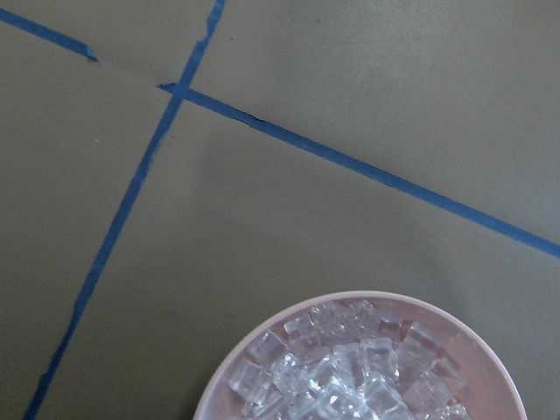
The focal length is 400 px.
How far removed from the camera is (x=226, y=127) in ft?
1.114

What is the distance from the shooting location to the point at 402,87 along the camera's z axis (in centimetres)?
34.5

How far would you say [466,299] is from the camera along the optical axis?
0.339 m

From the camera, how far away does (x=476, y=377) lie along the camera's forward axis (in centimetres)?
26.8

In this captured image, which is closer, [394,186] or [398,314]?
[398,314]

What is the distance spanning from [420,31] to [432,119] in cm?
7.7

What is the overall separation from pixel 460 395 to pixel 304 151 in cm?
21.5

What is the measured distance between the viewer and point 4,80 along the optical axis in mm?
335

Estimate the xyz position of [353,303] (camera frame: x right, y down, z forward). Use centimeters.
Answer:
(5.0, 6.6, 28.1)

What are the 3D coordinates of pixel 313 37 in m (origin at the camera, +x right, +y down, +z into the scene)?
(0.028, -0.146, 0.345)

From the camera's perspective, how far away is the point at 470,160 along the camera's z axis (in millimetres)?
344

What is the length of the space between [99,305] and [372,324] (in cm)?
21.7

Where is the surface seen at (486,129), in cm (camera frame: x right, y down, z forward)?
(17.6, -6.7, 34.6)

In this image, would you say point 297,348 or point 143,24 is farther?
point 143,24

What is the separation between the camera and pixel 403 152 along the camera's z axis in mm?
343

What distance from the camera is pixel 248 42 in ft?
1.125

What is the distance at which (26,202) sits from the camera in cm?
33.2

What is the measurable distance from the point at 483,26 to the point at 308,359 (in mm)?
314

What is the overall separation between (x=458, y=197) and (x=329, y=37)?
0.575 feet

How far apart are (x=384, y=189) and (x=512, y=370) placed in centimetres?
18.6

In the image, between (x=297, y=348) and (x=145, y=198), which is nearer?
(x=297, y=348)
